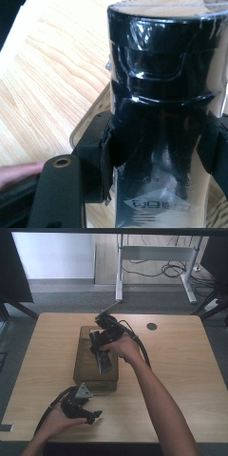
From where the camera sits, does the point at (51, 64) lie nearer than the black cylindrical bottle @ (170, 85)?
no
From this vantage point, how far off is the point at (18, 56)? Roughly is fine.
~15 inches
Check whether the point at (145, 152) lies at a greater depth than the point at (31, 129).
no
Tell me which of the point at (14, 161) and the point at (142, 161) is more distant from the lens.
the point at (14, 161)
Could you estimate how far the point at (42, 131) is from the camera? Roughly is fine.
~13 inches
